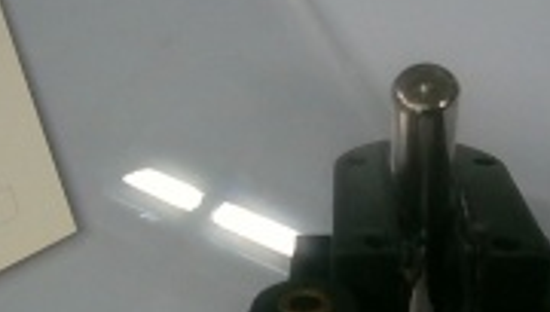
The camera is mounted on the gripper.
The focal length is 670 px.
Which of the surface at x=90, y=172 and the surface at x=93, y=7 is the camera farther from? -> surface at x=93, y=7
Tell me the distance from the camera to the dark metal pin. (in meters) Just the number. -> 0.082
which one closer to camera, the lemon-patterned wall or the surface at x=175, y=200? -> Not visible.
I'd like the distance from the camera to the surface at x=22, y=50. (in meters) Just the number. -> 0.183
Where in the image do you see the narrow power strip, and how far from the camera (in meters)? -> Not found.
